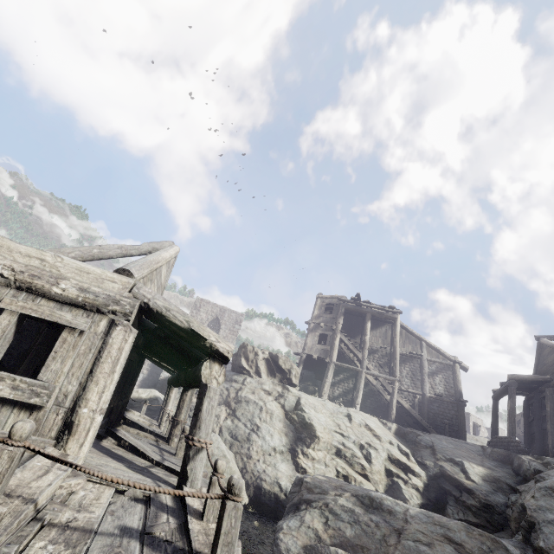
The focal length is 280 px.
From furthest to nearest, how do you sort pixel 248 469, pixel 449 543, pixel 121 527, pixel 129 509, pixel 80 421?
pixel 248 469
pixel 449 543
pixel 80 421
pixel 129 509
pixel 121 527

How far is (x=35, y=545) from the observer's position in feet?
8.53

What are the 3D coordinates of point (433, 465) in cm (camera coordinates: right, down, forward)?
(806, 971, 1428)

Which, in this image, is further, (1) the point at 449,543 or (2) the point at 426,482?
(2) the point at 426,482

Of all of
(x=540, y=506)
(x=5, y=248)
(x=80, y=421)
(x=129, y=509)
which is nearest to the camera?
(x=129, y=509)

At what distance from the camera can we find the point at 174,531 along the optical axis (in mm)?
3494

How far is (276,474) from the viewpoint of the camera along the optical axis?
12203mm

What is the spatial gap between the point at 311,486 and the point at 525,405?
75.2ft

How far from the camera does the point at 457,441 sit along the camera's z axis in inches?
630

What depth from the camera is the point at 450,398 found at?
2100 cm

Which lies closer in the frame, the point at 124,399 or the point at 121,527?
the point at 121,527

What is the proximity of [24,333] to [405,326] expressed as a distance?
81.6 ft

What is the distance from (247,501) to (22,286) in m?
12.0

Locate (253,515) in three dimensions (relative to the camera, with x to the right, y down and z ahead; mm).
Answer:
(-956, 9578, 11125)

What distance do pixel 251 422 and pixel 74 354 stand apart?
11.7 metres

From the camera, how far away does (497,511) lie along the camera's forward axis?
11.6 meters

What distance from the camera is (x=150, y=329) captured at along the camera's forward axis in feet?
23.6

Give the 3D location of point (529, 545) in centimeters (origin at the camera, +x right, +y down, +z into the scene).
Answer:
(764, 814, 839)

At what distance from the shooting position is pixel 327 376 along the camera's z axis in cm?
2070

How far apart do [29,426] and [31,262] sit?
3.56 m

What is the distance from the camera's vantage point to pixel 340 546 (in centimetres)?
630

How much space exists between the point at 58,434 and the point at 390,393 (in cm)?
2018

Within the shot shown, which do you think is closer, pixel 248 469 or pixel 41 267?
pixel 41 267
